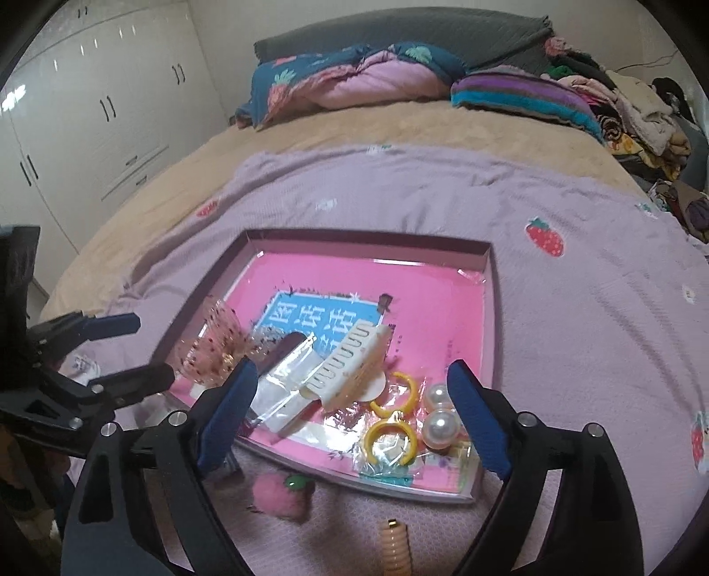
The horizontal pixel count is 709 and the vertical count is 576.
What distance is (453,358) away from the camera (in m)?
0.208

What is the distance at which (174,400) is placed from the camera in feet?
0.616

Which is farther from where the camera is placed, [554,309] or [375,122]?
[375,122]

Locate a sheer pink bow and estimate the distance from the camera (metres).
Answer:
[213, 341], 0.226 metres

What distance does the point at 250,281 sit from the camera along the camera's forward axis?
31.9 centimetres

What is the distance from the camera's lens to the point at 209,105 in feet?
6.333

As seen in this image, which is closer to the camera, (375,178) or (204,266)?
(204,266)

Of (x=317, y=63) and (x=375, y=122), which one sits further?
(x=317, y=63)

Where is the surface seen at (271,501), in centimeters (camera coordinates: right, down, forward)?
(-5.2, 13.5, 13.1)

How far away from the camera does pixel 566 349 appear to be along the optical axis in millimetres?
182

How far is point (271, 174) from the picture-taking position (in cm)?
49.6

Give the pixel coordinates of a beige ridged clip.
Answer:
(395,550)

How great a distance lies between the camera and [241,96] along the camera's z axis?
6.347 ft

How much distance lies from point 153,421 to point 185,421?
0.228 m

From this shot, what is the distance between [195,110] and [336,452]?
284.7 centimetres

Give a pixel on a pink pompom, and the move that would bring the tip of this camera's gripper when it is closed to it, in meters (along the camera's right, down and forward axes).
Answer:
(279,492), offset (-0.047, 0.092, 0.005)

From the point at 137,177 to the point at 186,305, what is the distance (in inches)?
86.96

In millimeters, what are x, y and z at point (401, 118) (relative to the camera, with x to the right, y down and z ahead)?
(157, -549, 731)

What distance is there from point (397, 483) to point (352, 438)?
0.160 feet

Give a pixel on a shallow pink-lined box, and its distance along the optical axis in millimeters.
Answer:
(492, 310), 207 millimeters

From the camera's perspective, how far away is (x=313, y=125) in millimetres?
861
